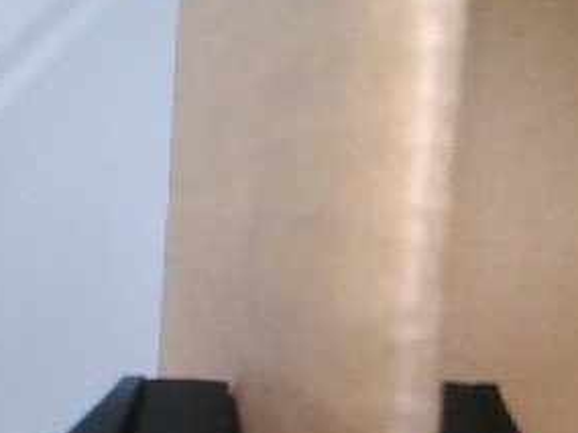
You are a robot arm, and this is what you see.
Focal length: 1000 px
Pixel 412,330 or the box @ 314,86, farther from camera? box @ 314,86
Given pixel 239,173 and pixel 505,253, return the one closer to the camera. pixel 239,173
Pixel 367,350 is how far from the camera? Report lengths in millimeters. 82
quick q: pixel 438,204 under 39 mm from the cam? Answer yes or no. no
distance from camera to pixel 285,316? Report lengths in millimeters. 100
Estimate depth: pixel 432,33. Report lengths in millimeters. 79
